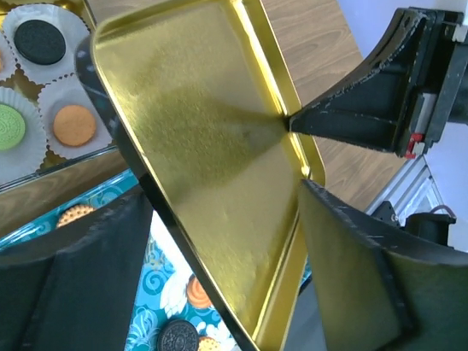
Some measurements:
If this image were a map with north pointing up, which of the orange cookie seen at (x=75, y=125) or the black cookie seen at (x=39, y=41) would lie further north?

the black cookie

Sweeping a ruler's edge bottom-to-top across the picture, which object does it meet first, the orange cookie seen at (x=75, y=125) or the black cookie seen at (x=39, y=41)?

the orange cookie

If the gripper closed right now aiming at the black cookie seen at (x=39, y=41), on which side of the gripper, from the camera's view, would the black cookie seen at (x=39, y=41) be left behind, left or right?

left

